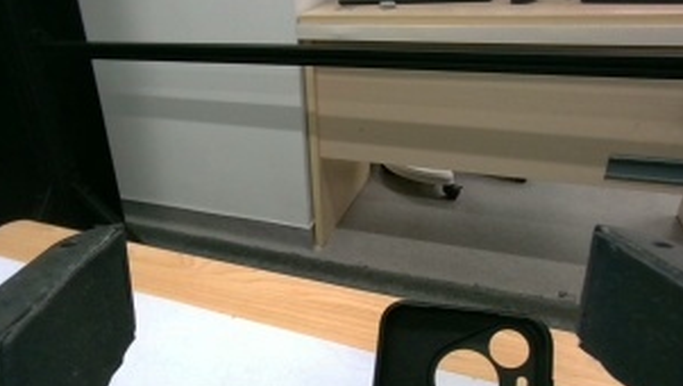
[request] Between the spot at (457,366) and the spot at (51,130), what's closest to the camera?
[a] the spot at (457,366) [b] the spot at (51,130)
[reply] a
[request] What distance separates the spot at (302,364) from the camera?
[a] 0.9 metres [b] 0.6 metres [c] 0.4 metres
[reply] c
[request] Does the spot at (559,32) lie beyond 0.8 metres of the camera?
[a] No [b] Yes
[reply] b
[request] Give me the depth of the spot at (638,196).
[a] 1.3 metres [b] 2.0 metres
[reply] b
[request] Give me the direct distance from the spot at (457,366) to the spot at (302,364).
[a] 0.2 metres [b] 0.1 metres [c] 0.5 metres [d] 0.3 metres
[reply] b
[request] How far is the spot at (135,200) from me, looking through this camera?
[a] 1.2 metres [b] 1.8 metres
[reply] b
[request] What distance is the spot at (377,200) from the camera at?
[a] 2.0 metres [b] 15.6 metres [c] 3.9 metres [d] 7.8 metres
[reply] a
